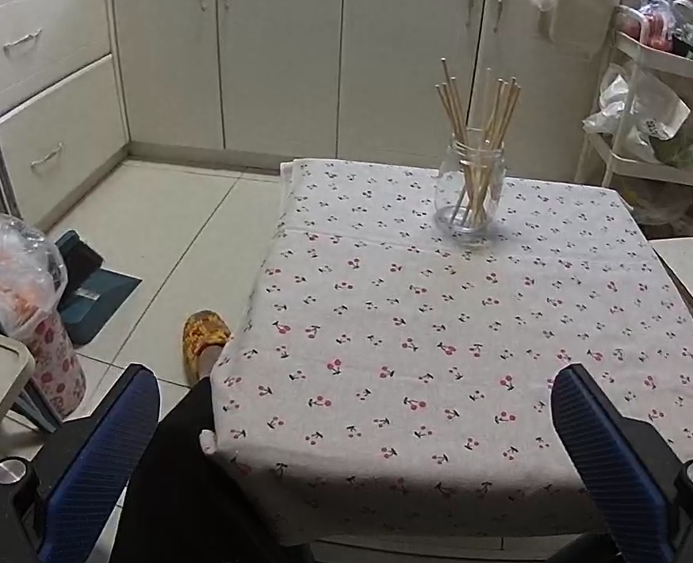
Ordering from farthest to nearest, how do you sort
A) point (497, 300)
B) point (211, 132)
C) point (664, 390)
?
point (211, 132) > point (497, 300) > point (664, 390)

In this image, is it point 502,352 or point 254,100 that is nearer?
point 502,352

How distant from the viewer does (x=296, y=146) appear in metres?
1.483

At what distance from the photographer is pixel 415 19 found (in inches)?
45.20

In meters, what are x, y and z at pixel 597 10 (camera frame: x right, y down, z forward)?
(0.600, -0.628, 0.918)

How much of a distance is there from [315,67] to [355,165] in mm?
705

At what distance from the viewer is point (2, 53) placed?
87.5cm

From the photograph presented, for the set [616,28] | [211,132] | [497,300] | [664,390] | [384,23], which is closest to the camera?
[664,390]

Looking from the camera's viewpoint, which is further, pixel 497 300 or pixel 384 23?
pixel 384 23

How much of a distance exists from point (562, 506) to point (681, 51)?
1.045 m

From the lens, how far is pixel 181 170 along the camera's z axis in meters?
1.558

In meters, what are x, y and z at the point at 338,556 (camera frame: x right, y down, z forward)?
(-0.014, 0.441, 0.694)

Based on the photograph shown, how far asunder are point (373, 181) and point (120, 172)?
1.185 meters

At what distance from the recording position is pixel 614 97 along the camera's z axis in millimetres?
998

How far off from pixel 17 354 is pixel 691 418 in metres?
0.621

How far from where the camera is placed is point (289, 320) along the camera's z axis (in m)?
0.487

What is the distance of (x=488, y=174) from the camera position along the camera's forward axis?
1.866 feet

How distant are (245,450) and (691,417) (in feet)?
1.389

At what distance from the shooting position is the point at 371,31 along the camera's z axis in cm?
119.4

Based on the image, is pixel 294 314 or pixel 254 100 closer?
pixel 294 314

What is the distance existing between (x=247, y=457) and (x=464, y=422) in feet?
0.606

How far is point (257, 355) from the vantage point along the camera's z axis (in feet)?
1.475

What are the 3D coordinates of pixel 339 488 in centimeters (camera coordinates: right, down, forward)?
(-0.6, 16.8, 37.2)
